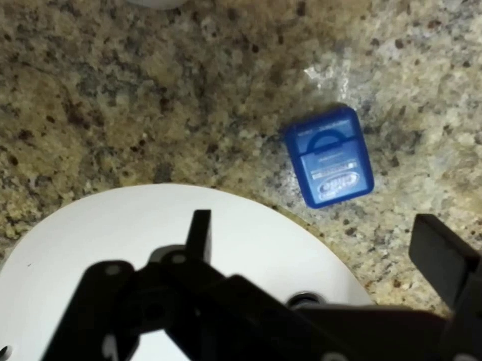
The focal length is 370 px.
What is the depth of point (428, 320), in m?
0.093
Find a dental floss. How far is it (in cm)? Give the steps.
Position in the image: (332, 157)
Endpoints: (316, 115), (345, 201)
Size in the image = √((345 − 316)² + (201 − 115)²) = 91 px
Real size ≈ 5.1 cm
Distance = focal length × real size ÷ size in the image = 370 × 5.1 ÷ 91 = 20.7 cm
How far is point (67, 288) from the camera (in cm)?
28.8
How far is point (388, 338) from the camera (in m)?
0.086
